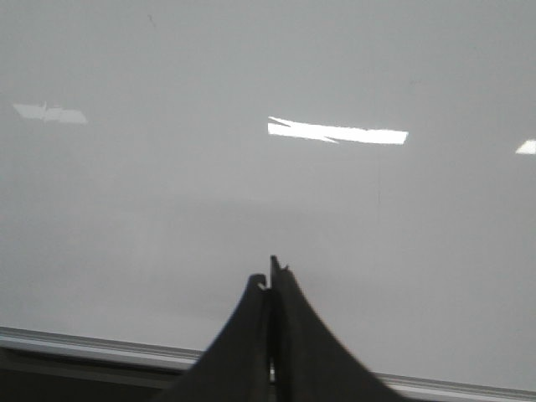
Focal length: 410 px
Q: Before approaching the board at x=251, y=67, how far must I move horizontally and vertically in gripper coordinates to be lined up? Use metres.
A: Move the gripper 0.016 metres left and 0.047 metres up.
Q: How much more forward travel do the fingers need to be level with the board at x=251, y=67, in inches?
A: It's 10.4 inches.
